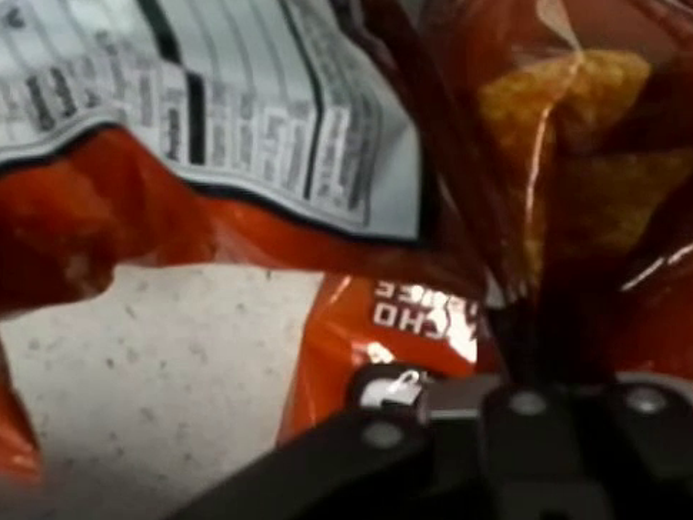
The depth of the spot at (107, 240) is 16.8 centimetres.
Measured from the camera, the closer of the spot at (89, 17) and the spot at (35, 493) is the spot at (89, 17).
Out of the spot at (573, 513) and the spot at (235, 146), the one further from the camera is the spot at (235, 146).
From where the picture was taken, the spot at (452, 429) is about 12.8 centimetres away.
From the viewpoint of this photo, the spot at (86, 349) is 20.4 centimetres away.
The distance from the spot at (35, 493) to the spot at (573, 513) is 14.3 centimetres.
The segment joining the spot at (89, 17) and the spot at (452, 429) has a length of 6.7 centimetres.
